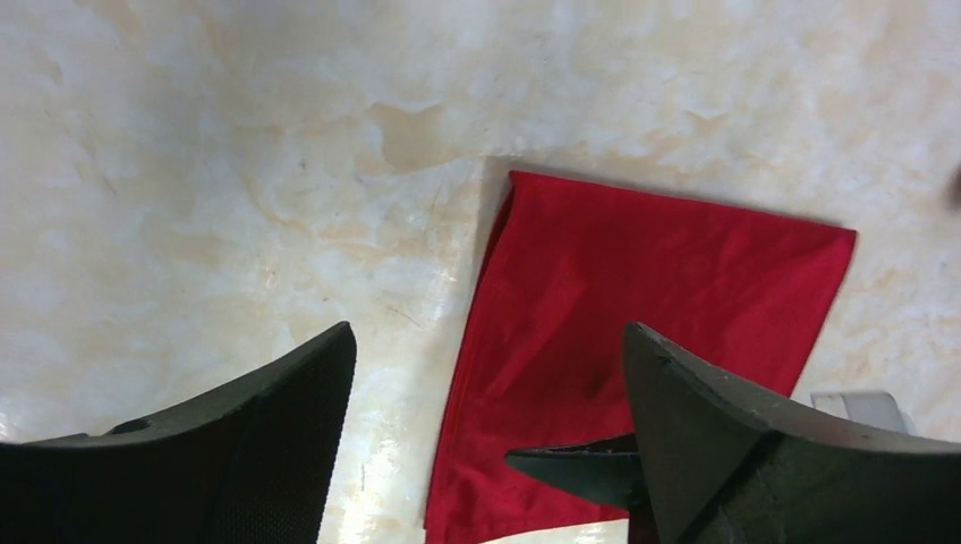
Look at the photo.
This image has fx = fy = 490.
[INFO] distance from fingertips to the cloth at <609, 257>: 13.0 centimeters
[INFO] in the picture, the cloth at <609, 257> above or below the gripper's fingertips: above
